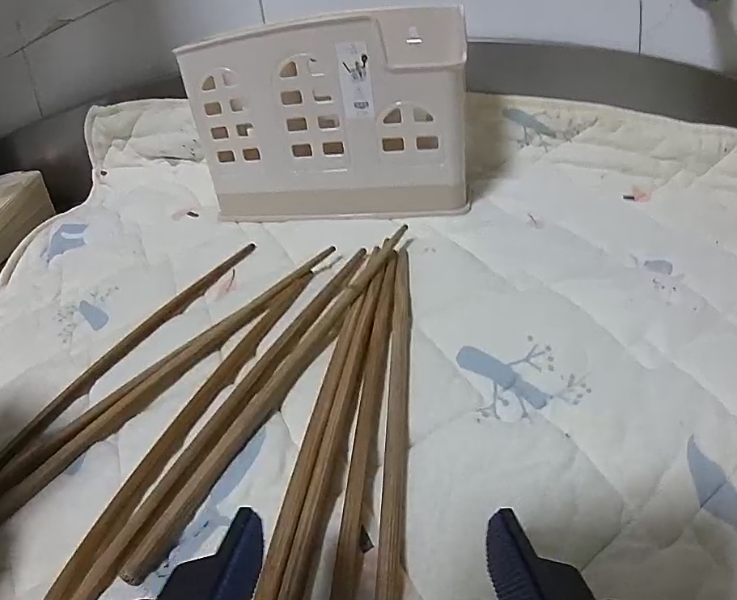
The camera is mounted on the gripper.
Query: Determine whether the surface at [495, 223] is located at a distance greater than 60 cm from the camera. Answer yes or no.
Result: No
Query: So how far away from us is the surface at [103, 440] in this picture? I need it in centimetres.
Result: Its depth is about 20.3 cm.
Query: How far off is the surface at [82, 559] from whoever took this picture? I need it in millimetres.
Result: It's roughly 146 mm from the lens.
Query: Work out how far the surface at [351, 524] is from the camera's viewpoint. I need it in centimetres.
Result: It's 15.2 cm away.
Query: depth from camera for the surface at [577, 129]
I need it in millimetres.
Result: 373 mm or so.
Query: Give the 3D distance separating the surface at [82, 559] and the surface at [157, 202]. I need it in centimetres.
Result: My estimate is 35.1 cm.
